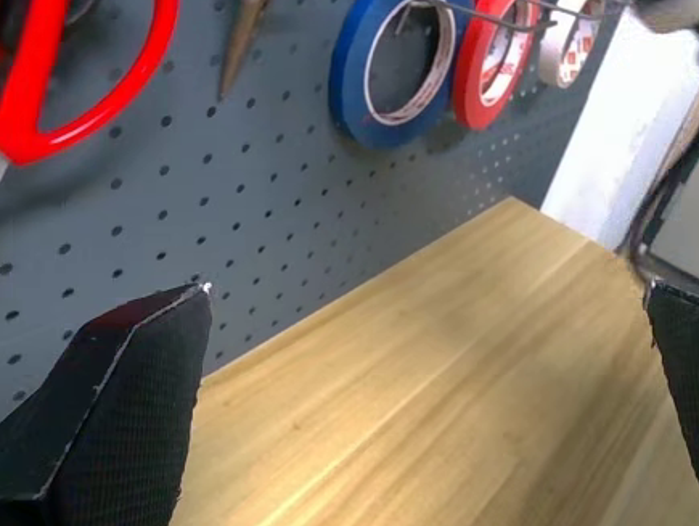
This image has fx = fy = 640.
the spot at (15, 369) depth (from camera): 28.4 cm.
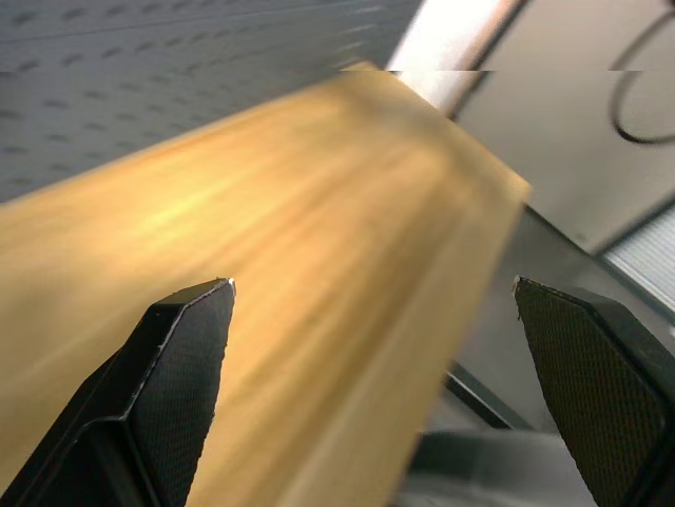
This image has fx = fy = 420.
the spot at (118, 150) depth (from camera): 30.1 cm.
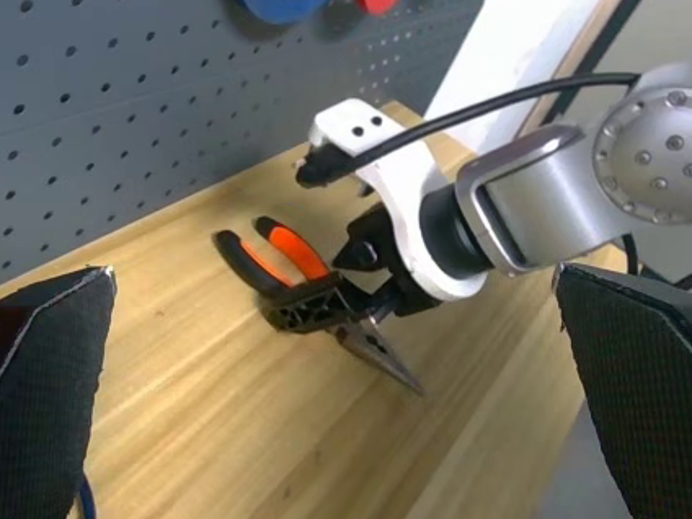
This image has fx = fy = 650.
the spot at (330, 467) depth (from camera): 33.6 cm.
